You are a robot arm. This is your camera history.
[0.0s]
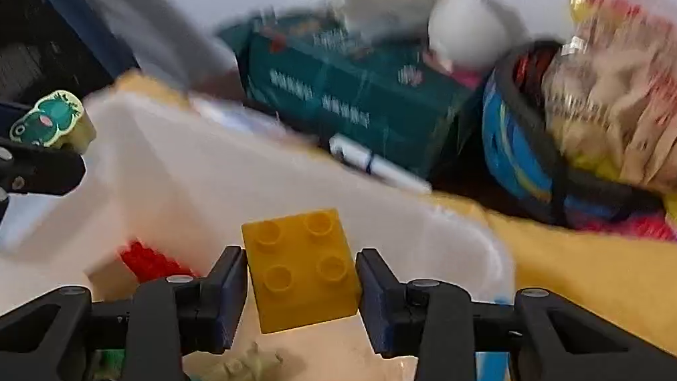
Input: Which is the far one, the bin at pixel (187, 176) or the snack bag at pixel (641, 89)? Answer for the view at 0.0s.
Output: The snack bag.
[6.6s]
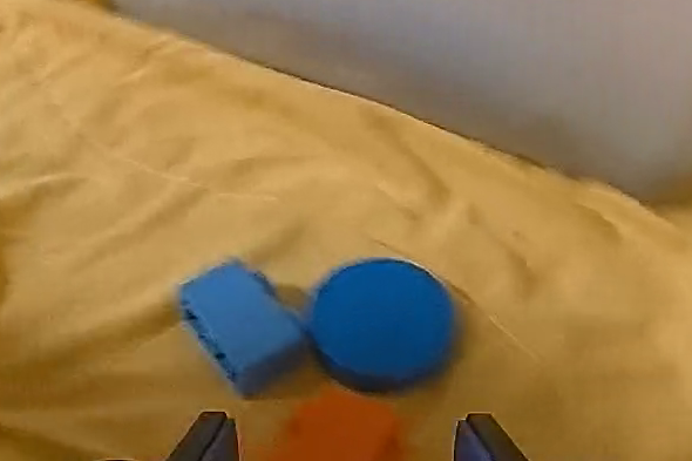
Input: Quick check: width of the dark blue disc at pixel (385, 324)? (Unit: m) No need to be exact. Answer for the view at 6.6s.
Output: Approximately 0.04 m.
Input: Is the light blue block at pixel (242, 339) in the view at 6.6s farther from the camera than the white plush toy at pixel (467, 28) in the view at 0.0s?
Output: No.
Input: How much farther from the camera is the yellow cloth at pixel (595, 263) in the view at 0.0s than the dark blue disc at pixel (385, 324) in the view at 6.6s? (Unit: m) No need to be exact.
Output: 0.10 m.
